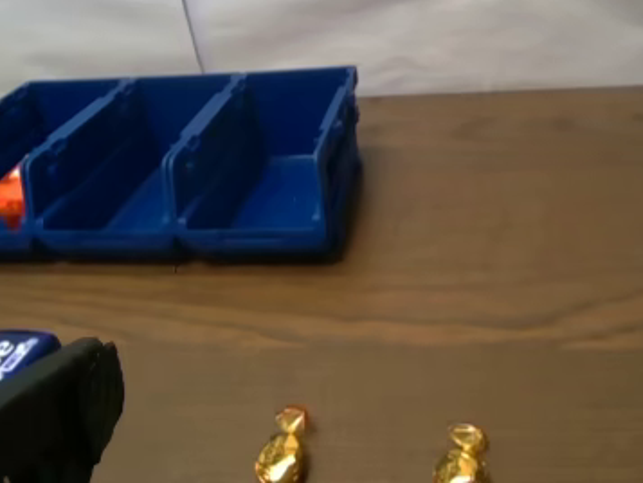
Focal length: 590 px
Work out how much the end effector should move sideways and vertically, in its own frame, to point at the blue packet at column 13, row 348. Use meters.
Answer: Left: 0.207 m, down: 0.157 m.
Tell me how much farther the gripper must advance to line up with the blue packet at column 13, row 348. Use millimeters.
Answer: 148 mm.
